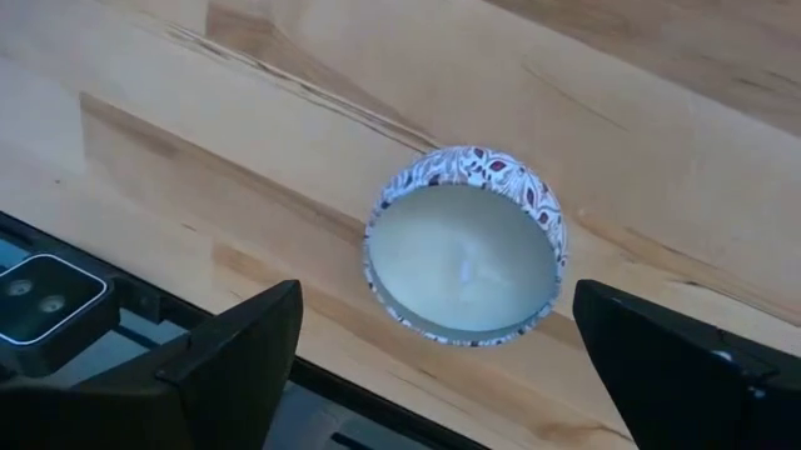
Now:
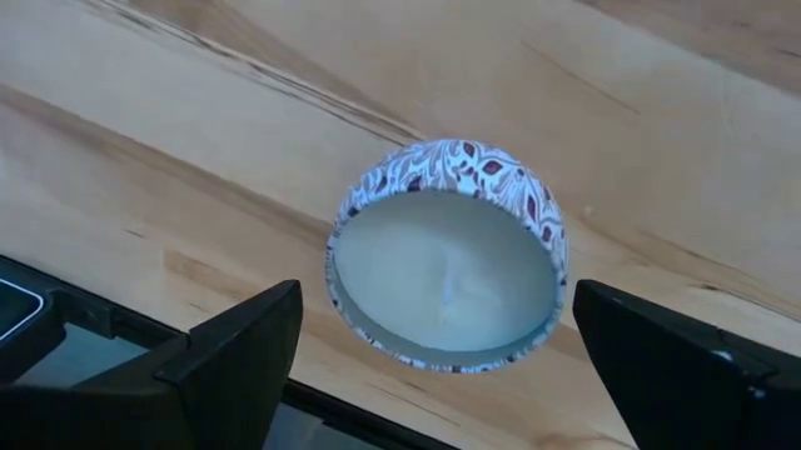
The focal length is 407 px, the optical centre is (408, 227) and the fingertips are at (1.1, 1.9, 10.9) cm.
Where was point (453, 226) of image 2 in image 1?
[467, 216]
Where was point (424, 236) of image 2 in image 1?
[444, 227]
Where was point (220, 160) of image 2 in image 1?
[270, 164]
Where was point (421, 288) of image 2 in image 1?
[441, 272]
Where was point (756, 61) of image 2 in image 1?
[718, 88]
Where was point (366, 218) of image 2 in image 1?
[395, 210]
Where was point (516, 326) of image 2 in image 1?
[523, 304]
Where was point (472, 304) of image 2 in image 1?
[485, 287]
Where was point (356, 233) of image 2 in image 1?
[387, 222]
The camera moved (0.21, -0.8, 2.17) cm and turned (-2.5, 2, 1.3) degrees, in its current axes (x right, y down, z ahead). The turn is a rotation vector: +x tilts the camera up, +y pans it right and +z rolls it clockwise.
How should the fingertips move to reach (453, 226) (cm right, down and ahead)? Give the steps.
Match in image 1: (467, 216)
Lens distortion: small
Without the rotation = (467, 216) rotated by (2.5, -2, -1.3) degrees = (452, 197)
Parallax in y = 197 - 226 = -29 px
Pixels from centre = 197 - 227 = -30 px
Depth = (focal length · move down - pixels from centre · move ahead) / parallax = (407 · (-0.8) - (-30) · 2.17) / (-29) = (-325.6 - (-65.1)) / (-29) = -260.5 / (-29) = 9.0 cm
Right of the camera = (x - centre x) · depth / focal length = (453 - 408) · 9.0 / 407 = 1.0 cm
Down from the camera = (y - centre y) · depth / focal length = (226 - 227) · 9.0 / 407 = 0.0 cm
From the fingertips = (right, down, depth) - fingertips = (1.0, 0.0, 9.0) - (1.1, 1.9, 10.9) = (-0.1, -1.9, -1.9) cm
Between the fingers? no
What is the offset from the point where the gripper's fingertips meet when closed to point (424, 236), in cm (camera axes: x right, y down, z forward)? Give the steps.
Match in image 1: (444, 227)
Lens distortion: small
Without the rotation = (444, 227) rotated by (2.5, -2, -1.3) degrees = (430, 209)
Parallax in y = 209 - 236 = -27 px
Pixels from centre = 209 - 227 = -18 px
Depth = (focal length · move down - pixels from centre · move ahead) / parallax = (407 · (-0.8) - (-18) · 2.17) / (-27) = (-325.6 - (-39.06)) / (-27) = -286.54 / (-27) = 10.6 cm
Right of the camera = (x - centre x) · depth / focal length = (424 - 408) · 10.6 / 407 = 0.4 cm
Down from the camera = (y - centre y) · depth / focal length = (236 - 227) · 10.6 / 407 = 0.2 cm
From the fingertips = (right, down, depth) - fingertips = (0.4, 0.2, 10.6) - (1.1, 1.9, 10.9) = (-0.7, -1.7, -0.3) cm
Between the fingers? maybe
